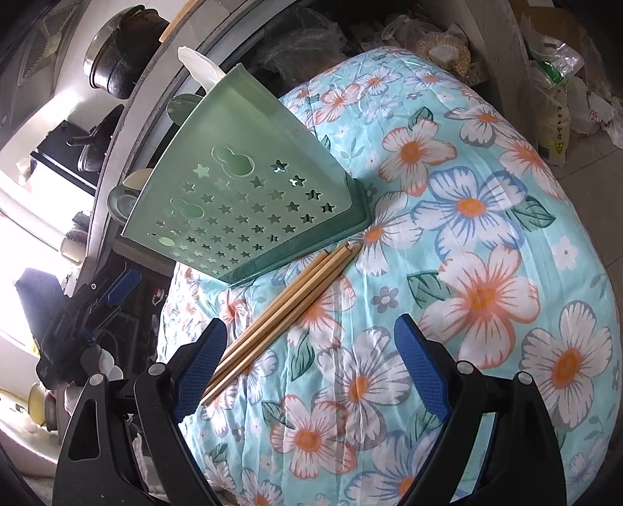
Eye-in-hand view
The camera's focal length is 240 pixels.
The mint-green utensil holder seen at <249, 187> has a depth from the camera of 148 millimetres.
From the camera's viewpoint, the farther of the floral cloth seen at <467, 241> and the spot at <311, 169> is the spot at <311, 169>.
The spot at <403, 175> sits 164 millimetres from the camera.
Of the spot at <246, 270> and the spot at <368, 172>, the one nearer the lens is the spot at <368, 172>.
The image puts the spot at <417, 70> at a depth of 197 millimetres.
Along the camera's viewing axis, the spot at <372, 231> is 171 millimetres out.
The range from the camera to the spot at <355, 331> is 149 millimetres.
